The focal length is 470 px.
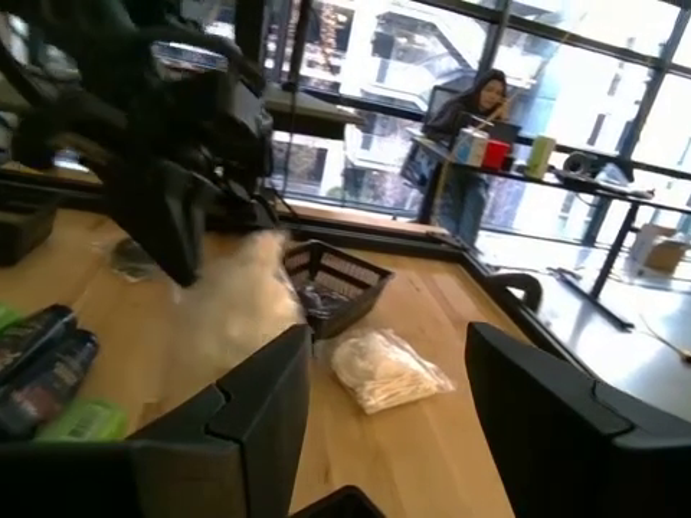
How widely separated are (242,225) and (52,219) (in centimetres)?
23.3

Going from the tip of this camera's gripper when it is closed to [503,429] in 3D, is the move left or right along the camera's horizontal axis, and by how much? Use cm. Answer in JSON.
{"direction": "right", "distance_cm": 1.7}

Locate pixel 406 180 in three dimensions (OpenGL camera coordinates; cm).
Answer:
(41.5, 53.2, -317.2)

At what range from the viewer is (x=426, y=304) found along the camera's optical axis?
58.9cm

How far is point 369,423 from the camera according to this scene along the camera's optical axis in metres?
0.36

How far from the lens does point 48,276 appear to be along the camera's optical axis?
1.515 feet

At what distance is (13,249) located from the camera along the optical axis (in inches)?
17.84

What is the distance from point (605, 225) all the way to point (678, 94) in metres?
1.14

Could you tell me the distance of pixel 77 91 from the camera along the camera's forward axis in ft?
0.80

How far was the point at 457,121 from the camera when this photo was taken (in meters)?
2.53

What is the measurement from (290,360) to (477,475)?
1.017 ft

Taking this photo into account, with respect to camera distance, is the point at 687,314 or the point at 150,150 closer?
the point at 150,150

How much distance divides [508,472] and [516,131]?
101.00 inches

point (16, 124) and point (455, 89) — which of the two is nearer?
point (16, 124)

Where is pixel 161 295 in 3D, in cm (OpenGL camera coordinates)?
(-18.6, -3.7, -47.4)

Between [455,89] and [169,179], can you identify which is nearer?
[169,179]

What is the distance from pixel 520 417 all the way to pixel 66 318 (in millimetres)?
378

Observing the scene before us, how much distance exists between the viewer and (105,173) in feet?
0.94

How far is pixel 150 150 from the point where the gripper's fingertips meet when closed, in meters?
0.24

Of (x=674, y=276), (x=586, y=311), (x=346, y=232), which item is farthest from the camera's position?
(x=674, y=276)

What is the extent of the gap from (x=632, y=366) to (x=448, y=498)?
8.269 feet

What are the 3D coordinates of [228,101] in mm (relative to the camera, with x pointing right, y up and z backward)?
(-78, 105, -311)

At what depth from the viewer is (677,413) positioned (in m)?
2.04

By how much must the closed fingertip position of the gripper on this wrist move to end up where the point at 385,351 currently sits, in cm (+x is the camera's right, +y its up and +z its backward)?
(2.4, -6.5, -31.4)

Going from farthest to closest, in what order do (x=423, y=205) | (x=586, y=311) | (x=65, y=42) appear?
(x=586, y=311) → (x=423, y=205) → (x=65, y=42)

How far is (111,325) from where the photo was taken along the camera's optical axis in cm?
41.1

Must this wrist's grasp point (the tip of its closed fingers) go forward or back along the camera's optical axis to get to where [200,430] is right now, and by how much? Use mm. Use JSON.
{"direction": "back", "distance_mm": 49}
